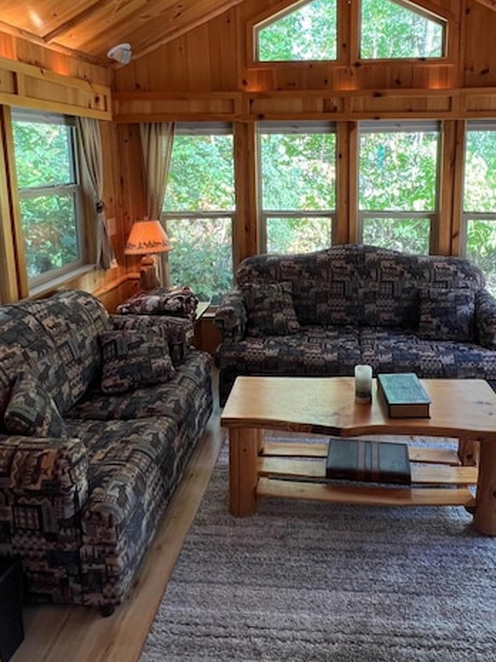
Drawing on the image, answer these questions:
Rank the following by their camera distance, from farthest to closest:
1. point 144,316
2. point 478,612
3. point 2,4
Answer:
point 144,316 > point 2,4 > point 478,612

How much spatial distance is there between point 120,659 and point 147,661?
0.36 ft

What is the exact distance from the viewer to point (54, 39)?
3.22 meters

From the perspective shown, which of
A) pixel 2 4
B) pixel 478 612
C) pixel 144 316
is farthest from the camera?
pixel 144 316

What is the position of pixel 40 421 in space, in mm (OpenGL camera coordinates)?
(-848, -339, -2337)

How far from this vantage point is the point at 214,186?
440 cm

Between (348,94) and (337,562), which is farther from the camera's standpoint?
(348,94)

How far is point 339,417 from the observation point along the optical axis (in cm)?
245

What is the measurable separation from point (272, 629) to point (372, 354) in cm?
175

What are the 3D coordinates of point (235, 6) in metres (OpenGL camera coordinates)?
(-0.11, 2.72, -3.82)

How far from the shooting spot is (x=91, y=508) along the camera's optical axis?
2158 millimetres

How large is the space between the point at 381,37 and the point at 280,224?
179 cm

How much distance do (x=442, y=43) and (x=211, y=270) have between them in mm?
2782

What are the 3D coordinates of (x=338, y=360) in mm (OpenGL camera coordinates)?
(620, -161, -3436)

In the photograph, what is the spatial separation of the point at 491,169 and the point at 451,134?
44cm

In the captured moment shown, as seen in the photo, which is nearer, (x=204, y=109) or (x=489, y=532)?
(x=489, y=532)

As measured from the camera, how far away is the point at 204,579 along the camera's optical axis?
94.8 inches

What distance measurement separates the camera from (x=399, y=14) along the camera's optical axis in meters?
3.62

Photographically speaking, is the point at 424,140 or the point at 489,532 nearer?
the point at 489,532

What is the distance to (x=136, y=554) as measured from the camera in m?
2.38

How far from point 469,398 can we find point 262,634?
4.46 ft

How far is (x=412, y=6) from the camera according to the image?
3.56 meters

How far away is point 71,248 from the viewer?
4.08 metres
